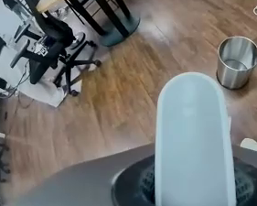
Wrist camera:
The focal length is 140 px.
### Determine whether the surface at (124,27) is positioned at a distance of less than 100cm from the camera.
no

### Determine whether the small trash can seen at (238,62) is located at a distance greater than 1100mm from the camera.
no

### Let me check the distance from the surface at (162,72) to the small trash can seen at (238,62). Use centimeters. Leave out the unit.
59.7

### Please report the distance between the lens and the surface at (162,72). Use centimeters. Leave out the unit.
106.5

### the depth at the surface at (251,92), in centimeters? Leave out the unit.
66.6

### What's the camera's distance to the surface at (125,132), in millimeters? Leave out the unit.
1099

